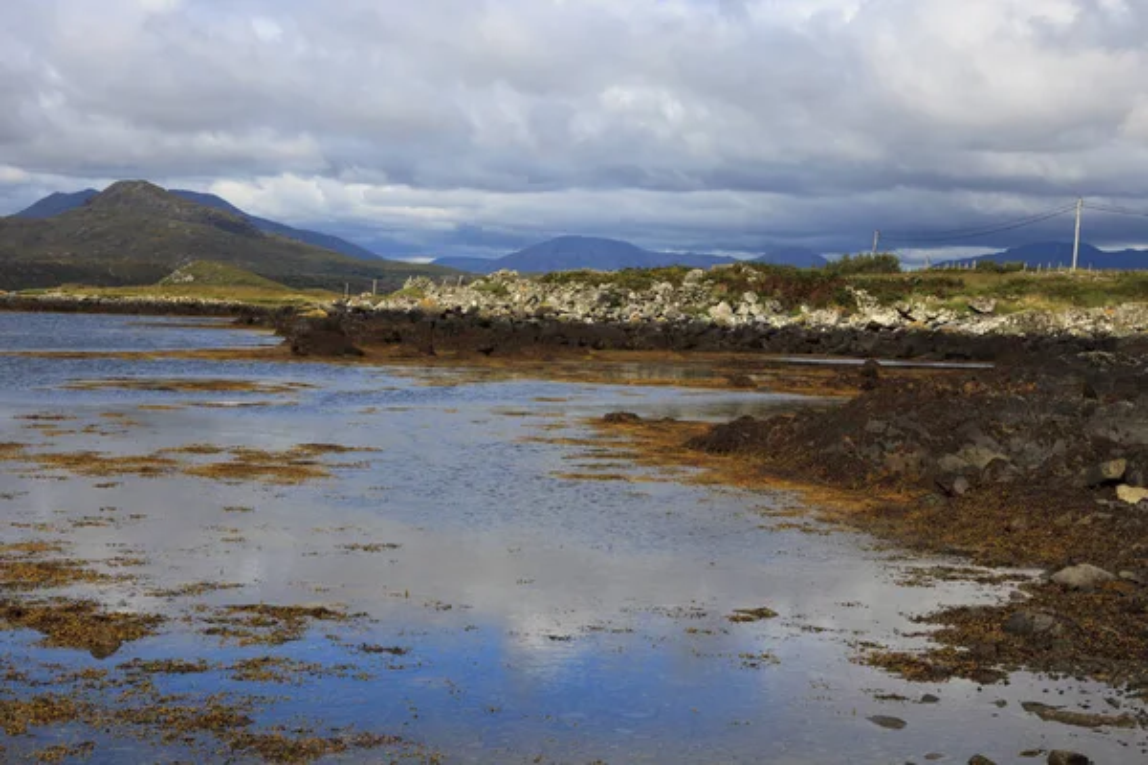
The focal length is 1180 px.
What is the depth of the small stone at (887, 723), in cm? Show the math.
Edges: (867, 718), (906, 724)
Real size ≈ 27.2 cm
Size in pixels = sqrt((906 - 867)^2 + (724 - 718)^2) = 39 px
Depth = focal length * real size / size in pixels = 1180 * 27.2 / 39 = 823.0 cm
